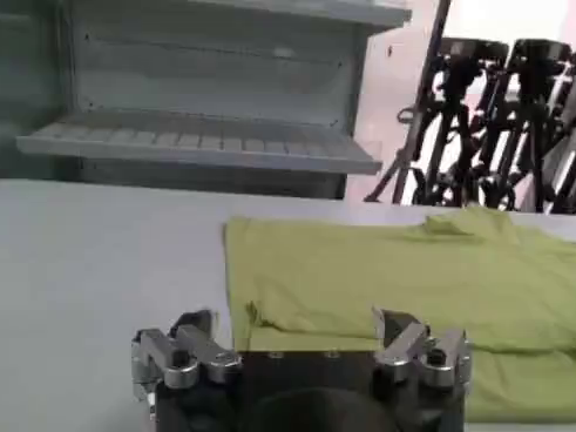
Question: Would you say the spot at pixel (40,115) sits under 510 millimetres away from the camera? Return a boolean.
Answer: false

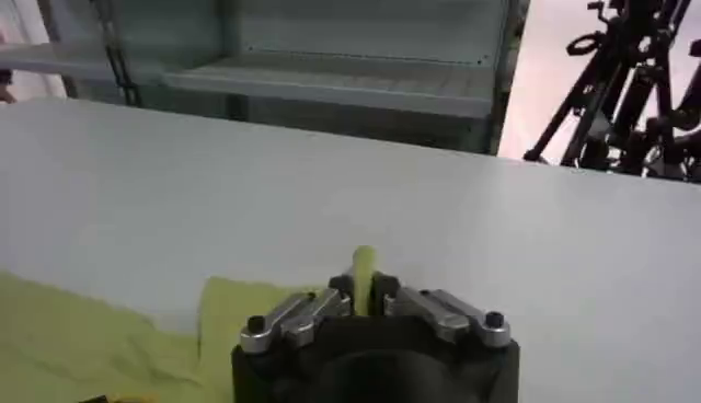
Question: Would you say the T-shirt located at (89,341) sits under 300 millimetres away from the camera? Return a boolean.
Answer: true

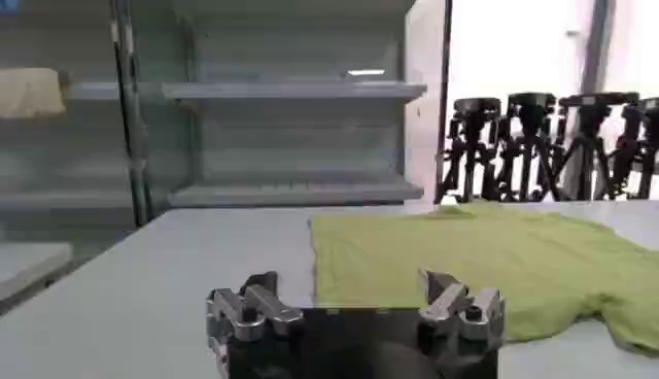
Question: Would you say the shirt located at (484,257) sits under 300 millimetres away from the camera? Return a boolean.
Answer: false

